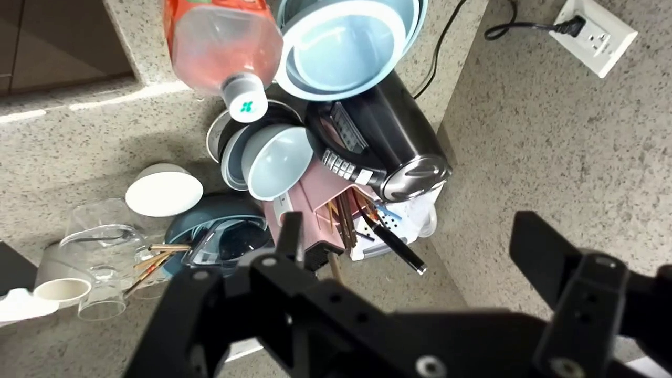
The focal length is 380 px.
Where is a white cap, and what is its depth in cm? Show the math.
Position in the image: (243, 95)
Endpoints: (235, 74), (255, 120)
Size in pixels = √((255 − 235)² + (120 − 74)²) = 50 px
Actual size ≈ 3.7 cm
Distance = focal length × actual size ÷ size in pixels = 380 × 3.7 ÷ 50 = 28.1 cm
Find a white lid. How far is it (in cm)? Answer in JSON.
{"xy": [164, 193], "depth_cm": 69.5}
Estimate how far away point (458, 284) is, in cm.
109.0
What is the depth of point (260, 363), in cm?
97.6
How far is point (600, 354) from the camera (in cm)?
7.3
